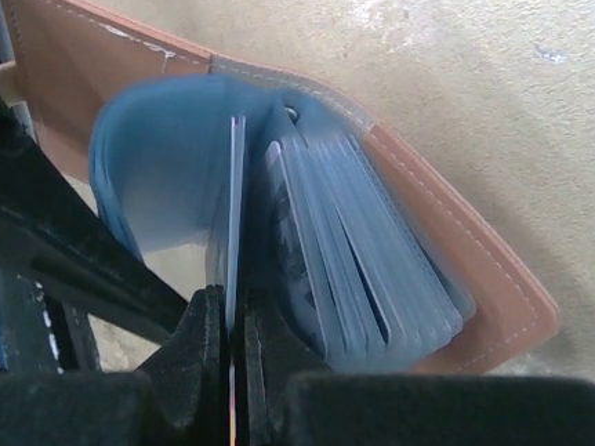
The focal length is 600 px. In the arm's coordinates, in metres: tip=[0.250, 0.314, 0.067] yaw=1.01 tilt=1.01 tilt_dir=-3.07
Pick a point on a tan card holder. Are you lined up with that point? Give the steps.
Tan card holder: at (87, 51)
Where the gripper would land if lowered vertically: (357, 244)
Error right in the picture ~ -0.034 m
Error up in the picture ~ 0.056 m
Picture right, in the arm's axes = (cos(yaw), sin(yaw)) = (cos(1.01), sin(1.01)) = (0.532, 0.847)
Picture up, in the arm's axes = (-sin(yaw), cos(yaw)) = (-0.847, 0.532)
Move = error right * picture right + error up * picture up = -0.034 * (0.532, 0.847) + 0.056 * (-0.847, 0.532) = (-0.066, 0.001) m
Target = tip + move = (0.250, 0.314) + (-0.066, 0.001) = (0.184, 0.315) m
Length of the move = sqrt((-0.066)**2 + 0.001**2) = 0.066 m
Lined up (within 0.02 m)? 0.066 >= 0.02, so no
